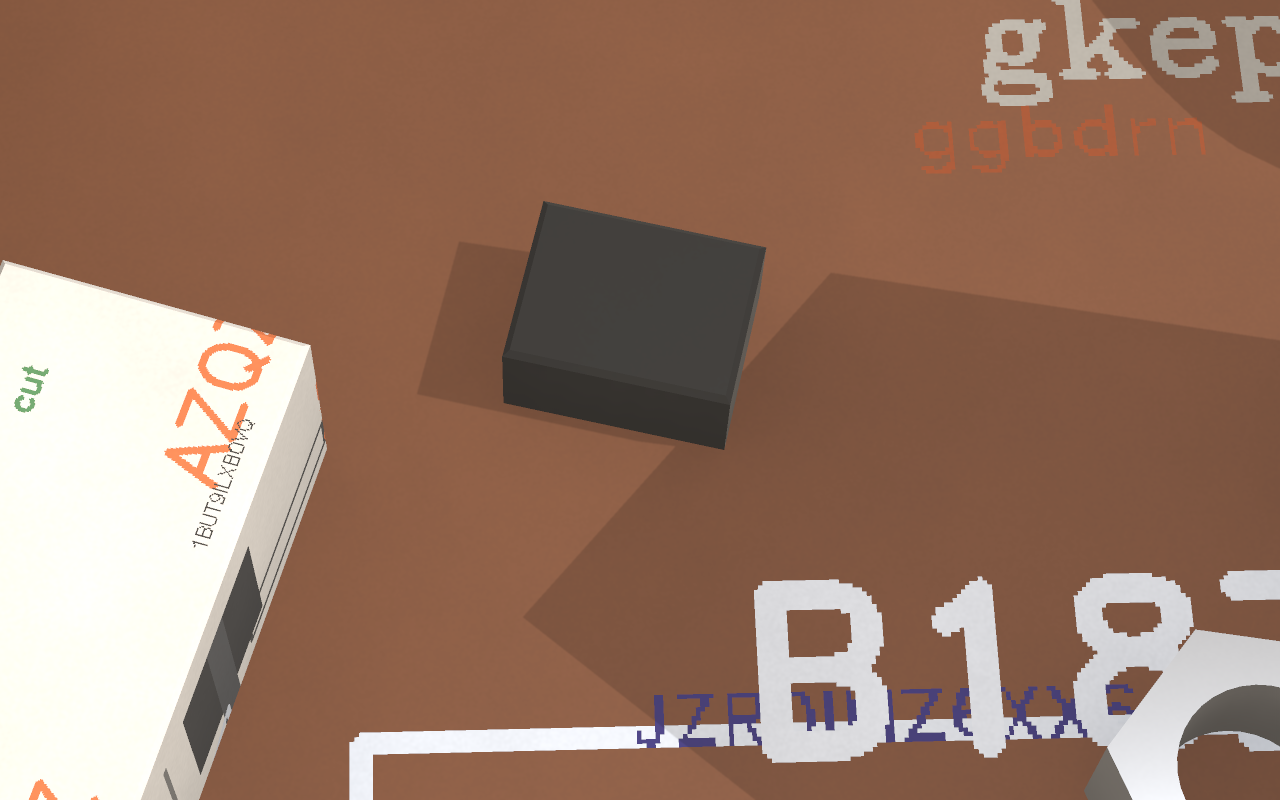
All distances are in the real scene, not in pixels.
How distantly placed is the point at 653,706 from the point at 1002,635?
0.053 meters

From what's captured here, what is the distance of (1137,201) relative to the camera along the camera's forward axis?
1.585 feet

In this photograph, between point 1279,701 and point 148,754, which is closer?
point 148,754

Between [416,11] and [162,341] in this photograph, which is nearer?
[162,341]

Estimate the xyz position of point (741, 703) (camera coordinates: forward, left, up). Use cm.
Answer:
(44.7, -1.5, -4.4)

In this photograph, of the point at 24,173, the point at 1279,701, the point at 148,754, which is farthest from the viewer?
the point at 24,173

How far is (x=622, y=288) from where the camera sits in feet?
1.488

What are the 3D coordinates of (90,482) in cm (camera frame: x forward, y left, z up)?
(41.7, 7.5, -1.1)

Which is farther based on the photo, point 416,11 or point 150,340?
point 416,11

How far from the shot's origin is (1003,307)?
475mm

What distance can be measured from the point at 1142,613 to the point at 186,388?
5.70 inches

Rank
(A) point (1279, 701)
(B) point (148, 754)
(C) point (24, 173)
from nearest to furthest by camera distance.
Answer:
(B) point (148, 754), (A) point (1279, 701), (C) point (24, 173)

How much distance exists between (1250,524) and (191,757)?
6.36 inches

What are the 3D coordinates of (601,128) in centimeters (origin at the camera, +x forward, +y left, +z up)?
(48.6, 0.6, 4.3)

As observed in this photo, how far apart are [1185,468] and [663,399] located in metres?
0.081

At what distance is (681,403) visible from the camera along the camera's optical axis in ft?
1.478

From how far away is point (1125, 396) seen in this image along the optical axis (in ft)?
1.539

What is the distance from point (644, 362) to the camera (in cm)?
44.9

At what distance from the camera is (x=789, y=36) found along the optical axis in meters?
0.494

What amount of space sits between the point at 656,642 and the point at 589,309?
0.050 metres

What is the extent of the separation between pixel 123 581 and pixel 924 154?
151 millimetres

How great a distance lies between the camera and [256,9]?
1.618 feet

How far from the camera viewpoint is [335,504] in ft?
1.502
